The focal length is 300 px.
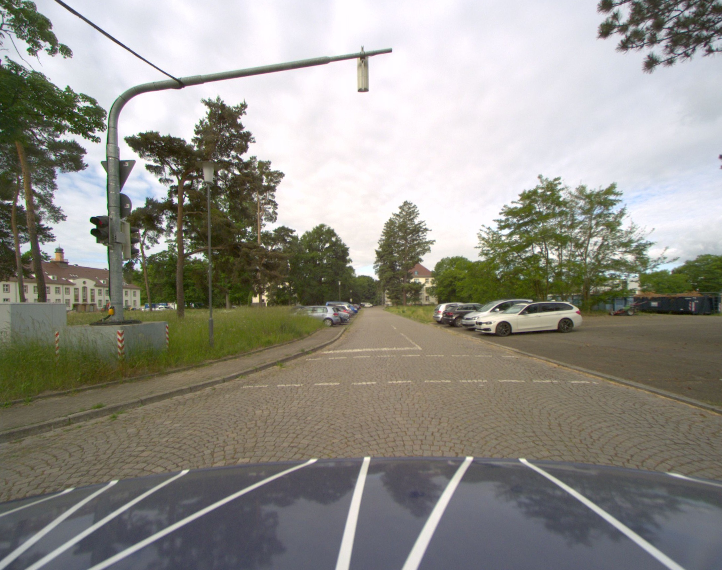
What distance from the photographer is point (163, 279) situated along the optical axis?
77915 millimetres

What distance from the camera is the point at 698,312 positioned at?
2427cm

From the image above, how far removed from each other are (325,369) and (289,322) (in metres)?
5.43

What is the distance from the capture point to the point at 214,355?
8227mm

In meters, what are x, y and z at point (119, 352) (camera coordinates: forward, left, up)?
(6.23, 4.94, -1.39)

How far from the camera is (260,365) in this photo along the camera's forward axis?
8242mm

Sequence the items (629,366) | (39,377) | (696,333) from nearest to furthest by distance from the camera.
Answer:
(39,377)
(629,366)
(696,333)

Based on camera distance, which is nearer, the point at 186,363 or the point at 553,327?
the point at 186,363

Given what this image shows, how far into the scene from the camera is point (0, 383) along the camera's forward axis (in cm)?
502

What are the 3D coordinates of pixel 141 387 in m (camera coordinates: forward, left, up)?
(6.12, 4.46, -2.11)

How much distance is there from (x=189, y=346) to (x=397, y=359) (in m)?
5.86

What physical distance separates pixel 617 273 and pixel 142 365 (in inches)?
1009

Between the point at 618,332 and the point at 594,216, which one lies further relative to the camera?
the point at 594,216

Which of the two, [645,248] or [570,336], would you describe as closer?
[570,336]

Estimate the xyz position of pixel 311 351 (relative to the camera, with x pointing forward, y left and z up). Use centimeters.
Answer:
(1037, 171, -233)

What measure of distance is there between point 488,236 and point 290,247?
2000 inches

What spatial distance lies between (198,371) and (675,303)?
118 feet

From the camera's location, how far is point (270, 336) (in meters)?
11.5

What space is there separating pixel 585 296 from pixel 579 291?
1305mm

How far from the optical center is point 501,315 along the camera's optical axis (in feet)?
47.9

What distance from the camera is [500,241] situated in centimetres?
2324

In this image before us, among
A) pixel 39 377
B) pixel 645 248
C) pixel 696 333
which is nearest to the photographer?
pixel 39 377

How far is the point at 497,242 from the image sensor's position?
77.1ft
